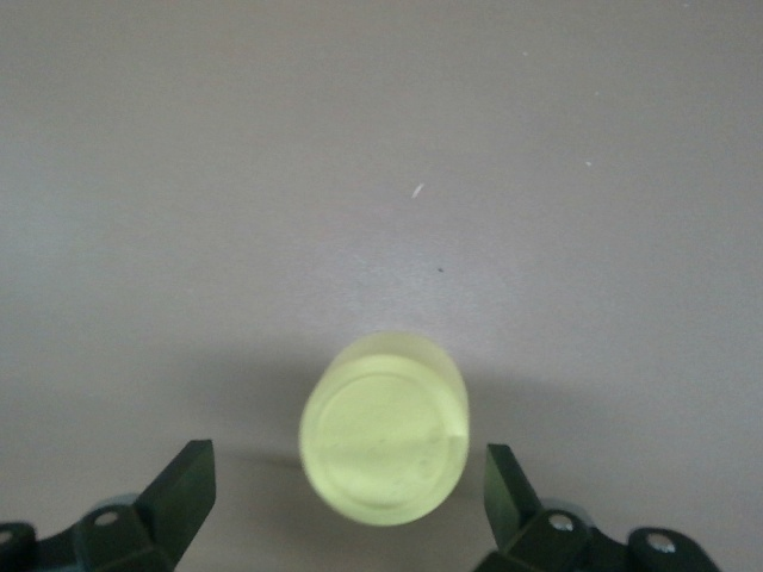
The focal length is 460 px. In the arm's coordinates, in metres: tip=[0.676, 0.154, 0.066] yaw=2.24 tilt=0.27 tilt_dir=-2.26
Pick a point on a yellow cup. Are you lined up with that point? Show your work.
Yellow cup: pixel (384, 429)
Spot straight below the gripper: (354, 455)
Error right in the image ≈ 0.011 m
Error up in the image ≈ 0.011 m
Image right, in the arm's axes = (cos(yaw), sin(yaw)) = (cos(2.24), sin(2.24)) = (-0.620, 0.784)
Image up, in the arm's axes = (-sin(yaw), cos(yaw)) = (-0.784, -0.620)
Move = error right * image right + error up * image up = 0.011 * (-0.620, 0.784) + 0.011 * (-0.784, -0.620) = (-0.015, 0.002) m
Goal = tip + move = (0.676, 0.154) + (-0.015, 0.002) = (0.661, 0.156) m
Distance to move = sqrt((-0.015)^2 + 0.002^2) = 0.015 m
Lined up (within 0.02 m)? 0.015 < 0.02, so yes
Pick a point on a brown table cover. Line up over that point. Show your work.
Brown table cover: pixel (382, 142)
Spot straight below the gripper: (354, 455)
Error right in the image ≈ 0.008 m
Error up in the image ≈ 0.149 m
Image right, in the arm's axes = (cos(yaw), sin(yaw)) = (cos(2.24), sin(2.24)) = (-0.620, 0.784)
Image up, in the arm's axes = (-sin(yaw), cos(yaw)) = (-0.784, -0.620)
Move = error right * image right + error up * image up = 0.008 * (-0.620, 0.784) + 0.149 * (-0.784, -0.620) = (-0.122, -0.086) m
Goal = tip + move = (0.676, 0.154) + (-0.122, -0.086) = (0.554, 0.068) m
Distance to move = sqrt((-0.122)^2 + (-0.086)^2) = 0.149 m
Lined up to begin with (within 0.02 m)? 0.149 >= 0.02, so no
